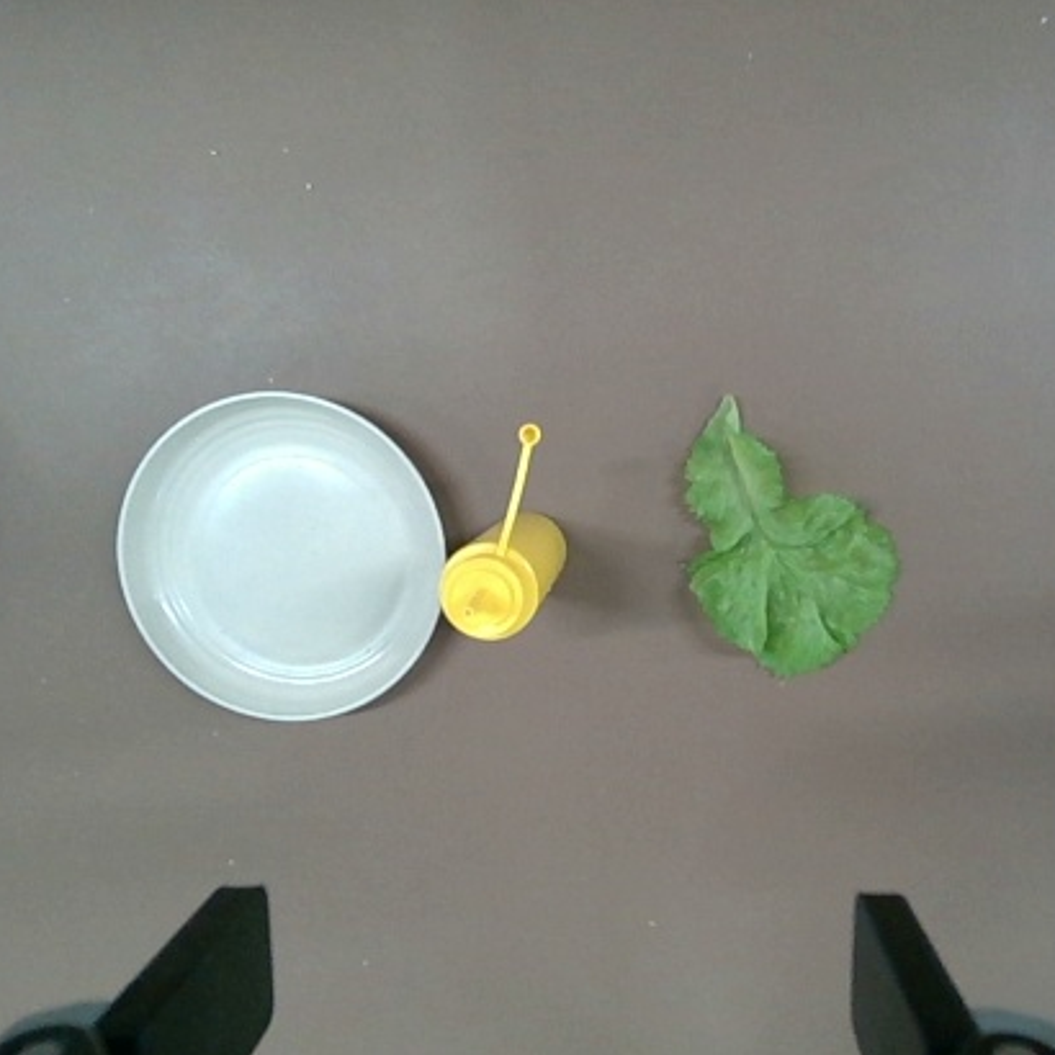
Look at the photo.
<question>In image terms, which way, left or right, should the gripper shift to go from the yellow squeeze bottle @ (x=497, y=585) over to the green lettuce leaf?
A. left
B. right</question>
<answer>B.</answer>
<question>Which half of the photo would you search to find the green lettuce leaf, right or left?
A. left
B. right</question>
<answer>B.</answer>
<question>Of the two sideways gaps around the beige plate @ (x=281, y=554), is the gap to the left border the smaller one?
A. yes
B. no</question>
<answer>A.</answer>
